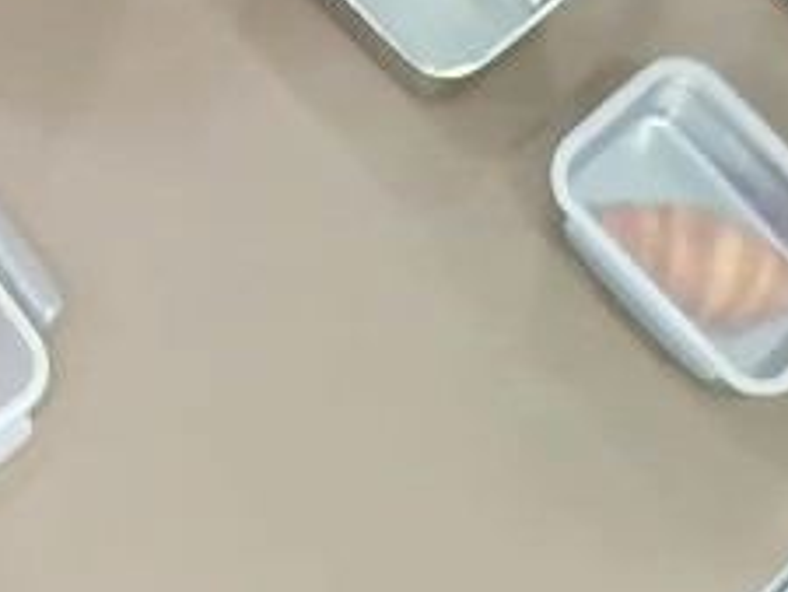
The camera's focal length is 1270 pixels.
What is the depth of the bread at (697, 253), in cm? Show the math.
Physical size ≈ 11.1 cm
Edges: (635, 203), (777, 317)
Apparent size = sqrt((777 - 635)^2 + (317 - 203)^2) = 182 px
Distance from the camera = focal length * physical size / apparent size = 1270 * 11.1 / 182 = 77.5 cm
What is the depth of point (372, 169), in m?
0.754
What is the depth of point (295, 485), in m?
0.700
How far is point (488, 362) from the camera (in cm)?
73.5
